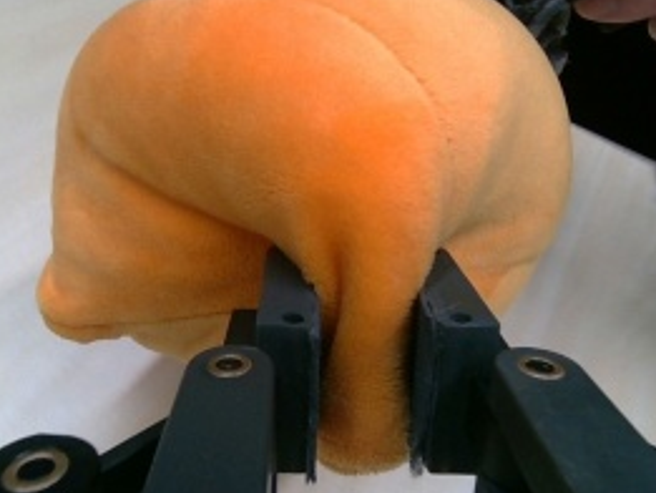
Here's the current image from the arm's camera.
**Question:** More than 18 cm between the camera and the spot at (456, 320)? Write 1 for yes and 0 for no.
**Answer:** 0

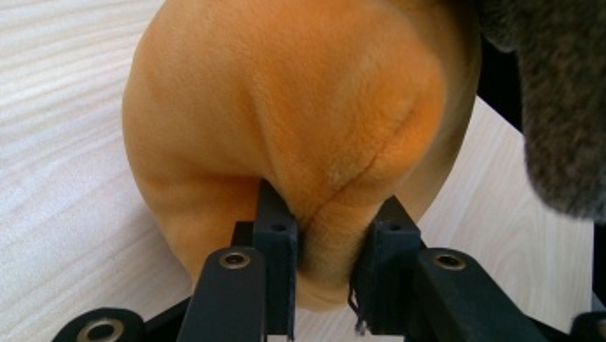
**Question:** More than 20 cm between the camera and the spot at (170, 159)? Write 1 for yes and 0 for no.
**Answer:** 0

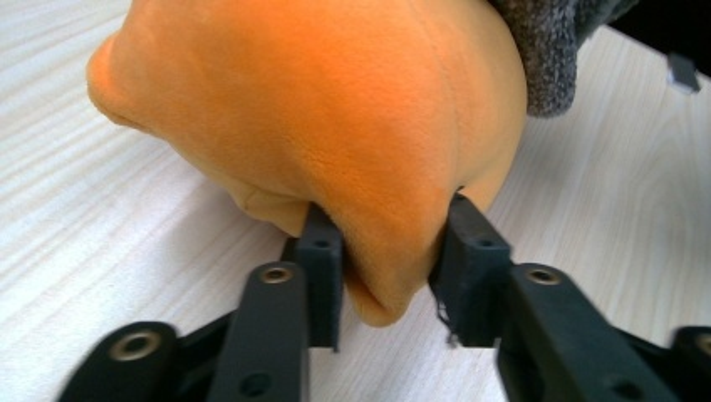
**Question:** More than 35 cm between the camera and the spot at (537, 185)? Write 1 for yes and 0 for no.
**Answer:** 0

